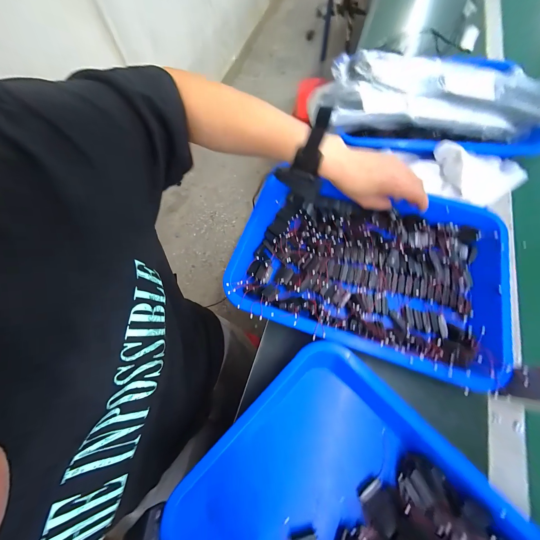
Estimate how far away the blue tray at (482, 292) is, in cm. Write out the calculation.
Opposite edges: (231, 254), (513, 355)
Actual size ≈ 44.5 cm
Apparent size = sqrt((513 - 231)^2 + (355 - 254)^2) = 300 px
Focal length ≈ 240 px
Distance = focal length * actual size / apparent size = 240 * 44.5 / 300 = 35.6 cm
